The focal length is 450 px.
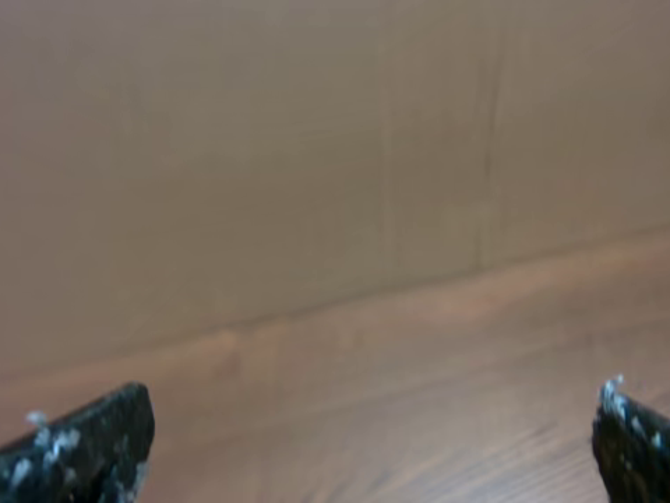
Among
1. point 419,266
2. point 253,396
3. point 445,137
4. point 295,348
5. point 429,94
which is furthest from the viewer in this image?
point 419,266

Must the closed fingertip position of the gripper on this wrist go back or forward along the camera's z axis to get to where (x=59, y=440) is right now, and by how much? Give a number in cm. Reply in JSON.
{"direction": "back", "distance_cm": 2.2}

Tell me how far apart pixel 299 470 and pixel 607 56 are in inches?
23.00

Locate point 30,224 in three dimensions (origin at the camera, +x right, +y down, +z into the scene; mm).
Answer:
(-328, -29, 521)

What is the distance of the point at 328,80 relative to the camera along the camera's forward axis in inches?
18.57

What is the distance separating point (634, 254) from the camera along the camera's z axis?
2.136ft

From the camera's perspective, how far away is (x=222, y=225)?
0.56 meters

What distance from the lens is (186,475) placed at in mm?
504

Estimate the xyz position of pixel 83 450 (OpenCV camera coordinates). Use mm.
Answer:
(-41, 32, 78)

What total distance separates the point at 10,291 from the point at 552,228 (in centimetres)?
71.7

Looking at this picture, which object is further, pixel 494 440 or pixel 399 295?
pixel 399 295

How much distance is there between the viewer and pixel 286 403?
0.55 meters

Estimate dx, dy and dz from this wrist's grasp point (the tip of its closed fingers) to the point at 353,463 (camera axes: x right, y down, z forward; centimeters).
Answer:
(1.2, 19.3, 39.0)

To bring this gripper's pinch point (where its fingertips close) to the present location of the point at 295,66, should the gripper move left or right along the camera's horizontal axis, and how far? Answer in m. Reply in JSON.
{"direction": "left", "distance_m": 0.048}

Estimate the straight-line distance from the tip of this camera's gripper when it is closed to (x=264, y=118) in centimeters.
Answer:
43.6

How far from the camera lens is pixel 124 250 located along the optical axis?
0.56 metres

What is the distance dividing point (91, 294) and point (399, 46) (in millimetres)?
469

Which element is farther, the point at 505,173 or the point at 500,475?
the point at 505,173

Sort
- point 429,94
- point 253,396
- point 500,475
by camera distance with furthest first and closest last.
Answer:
point 253,396, point 429,94, point 500,475

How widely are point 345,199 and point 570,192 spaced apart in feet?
1.07

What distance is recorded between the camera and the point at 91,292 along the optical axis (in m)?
0.59

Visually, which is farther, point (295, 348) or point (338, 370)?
point (295, 348)

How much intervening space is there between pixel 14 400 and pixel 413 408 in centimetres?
51.0

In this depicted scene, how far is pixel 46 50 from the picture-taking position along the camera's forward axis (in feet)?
1.39

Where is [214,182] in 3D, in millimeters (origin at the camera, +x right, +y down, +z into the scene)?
(-134, -77, 523)

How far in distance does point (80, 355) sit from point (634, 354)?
726mm

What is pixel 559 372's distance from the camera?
0.52 metres
